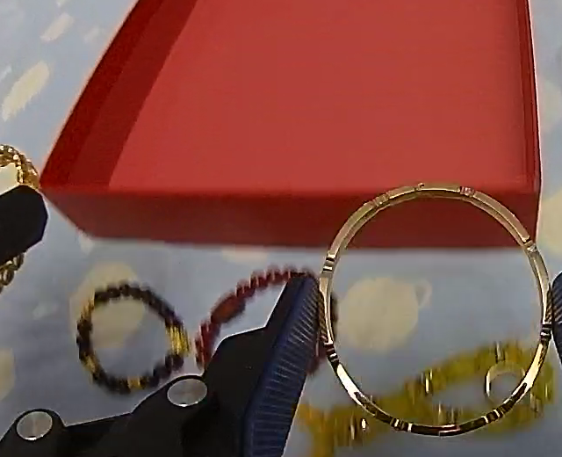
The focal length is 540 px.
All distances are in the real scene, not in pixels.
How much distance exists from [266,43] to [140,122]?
94 millimetres

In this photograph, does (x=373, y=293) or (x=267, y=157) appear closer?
(x=373, y=293)

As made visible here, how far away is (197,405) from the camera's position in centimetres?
8.3

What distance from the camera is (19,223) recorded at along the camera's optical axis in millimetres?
154

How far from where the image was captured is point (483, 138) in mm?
239

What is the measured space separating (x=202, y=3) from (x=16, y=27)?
10.53 inches

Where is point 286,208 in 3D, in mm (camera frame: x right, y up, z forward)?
(2, 8, 215)

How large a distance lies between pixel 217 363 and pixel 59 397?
21.0cm

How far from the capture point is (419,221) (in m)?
0.208

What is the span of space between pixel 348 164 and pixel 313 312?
5.99 inches

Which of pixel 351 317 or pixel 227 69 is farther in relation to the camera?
pixel 227 69

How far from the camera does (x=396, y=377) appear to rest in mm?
205

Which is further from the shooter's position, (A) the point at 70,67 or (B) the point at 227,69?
(A) the point at 70,67

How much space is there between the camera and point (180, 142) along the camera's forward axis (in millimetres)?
312

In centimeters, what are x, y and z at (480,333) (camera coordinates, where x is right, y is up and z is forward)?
(7.5, -4.2, 19.9)

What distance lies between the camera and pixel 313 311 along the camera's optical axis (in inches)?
4.73

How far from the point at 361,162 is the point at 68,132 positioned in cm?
15.7

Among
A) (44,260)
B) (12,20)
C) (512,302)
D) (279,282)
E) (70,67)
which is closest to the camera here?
(512,302)

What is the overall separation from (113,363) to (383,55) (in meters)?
0.218

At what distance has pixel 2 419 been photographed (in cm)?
27.1

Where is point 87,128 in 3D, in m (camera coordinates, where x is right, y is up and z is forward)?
(-0.111, 0.051, 0.290)

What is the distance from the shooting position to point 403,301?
0.218 meters

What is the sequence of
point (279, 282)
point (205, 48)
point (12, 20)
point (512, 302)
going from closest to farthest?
point (512, 302) → point (279, 282) → point (205, 48) → point (12, 20)
